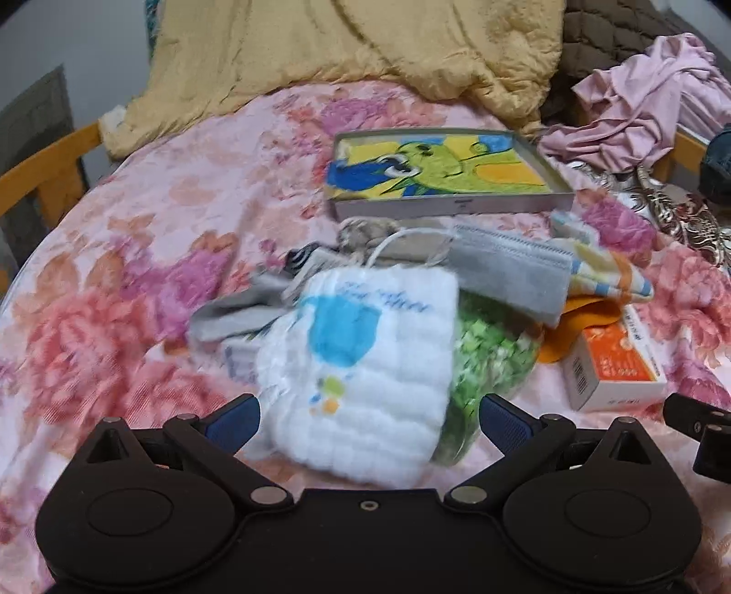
Going straight from the striped cloth located at column 603, row 270 to the white quilted cloth located at column 366, row 366 covers 21 centimeters.
The distance between the camera and the grey face mask located at column 507, row 274 comes out to 21 centimeters.
The flowered bed sheet located at column 137, row 256 is more remote from the camera than the striped cloth located at column 603, row 270 by 8 centimeters.
From where the picture was taken, the white quilted cloth located at column 366, row 366 is about 17 centimeters away.
The distance between the lens and the point at column 249, row 388 is 24 centimeters.
From the point at column 613, row 373 to the flowered bed sheet located at column 137, row 256 it is 46 centimeters.
The point at column 631, row 446 lies at roughly 7 centimeters from the camera.
